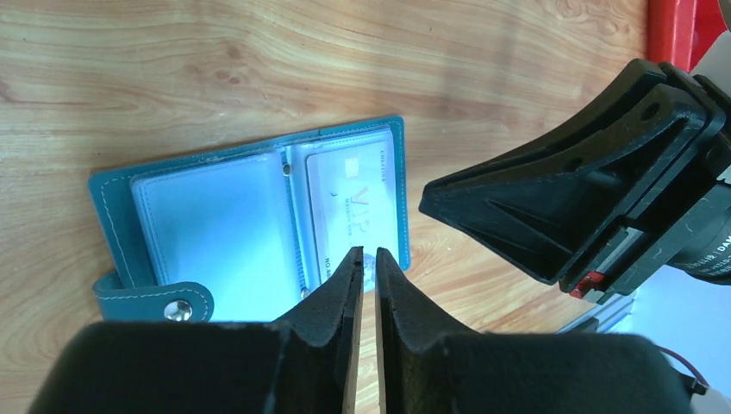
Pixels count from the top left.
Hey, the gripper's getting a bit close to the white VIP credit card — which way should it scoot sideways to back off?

right

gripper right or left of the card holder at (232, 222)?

right

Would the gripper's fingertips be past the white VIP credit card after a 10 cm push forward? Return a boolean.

True

